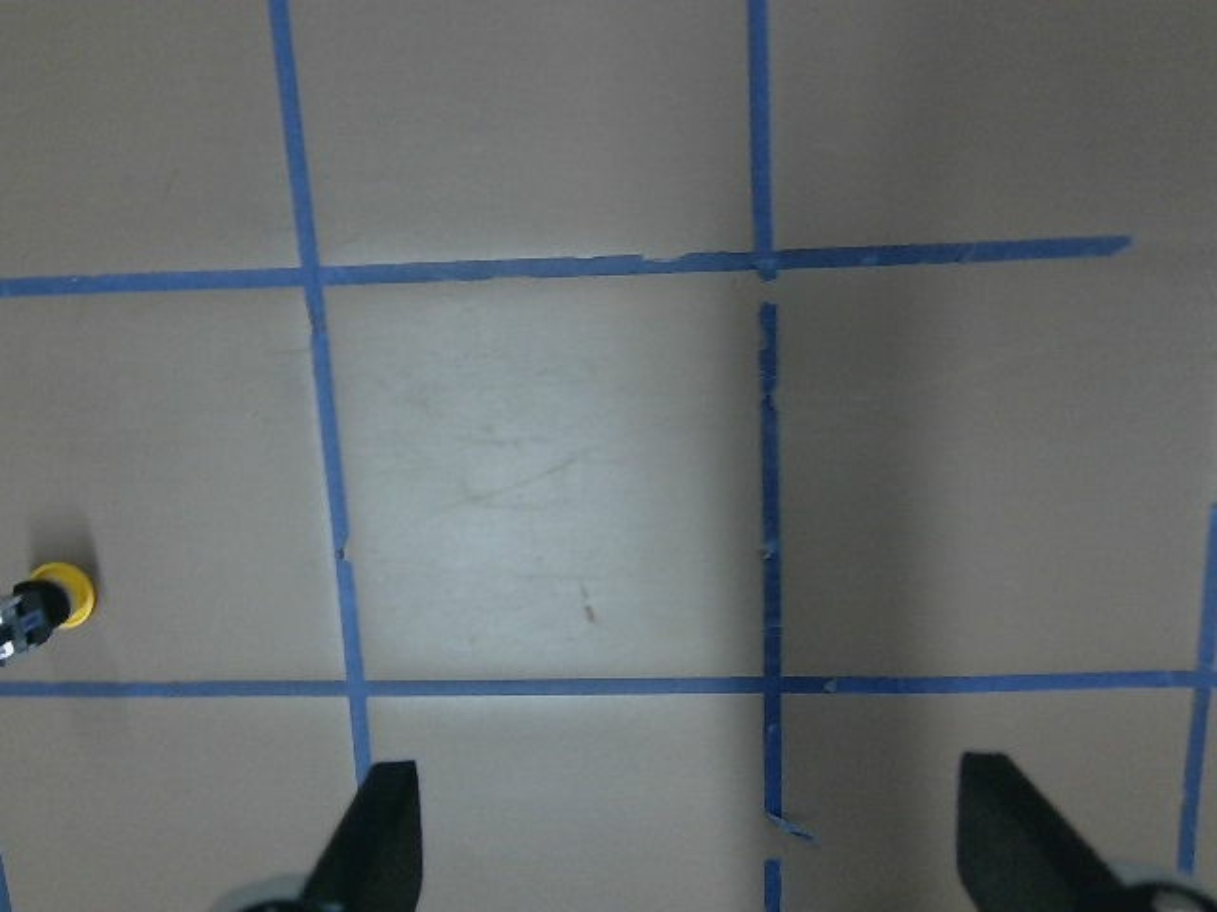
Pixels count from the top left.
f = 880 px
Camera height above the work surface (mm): 476
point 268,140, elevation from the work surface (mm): 0
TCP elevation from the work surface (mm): 330
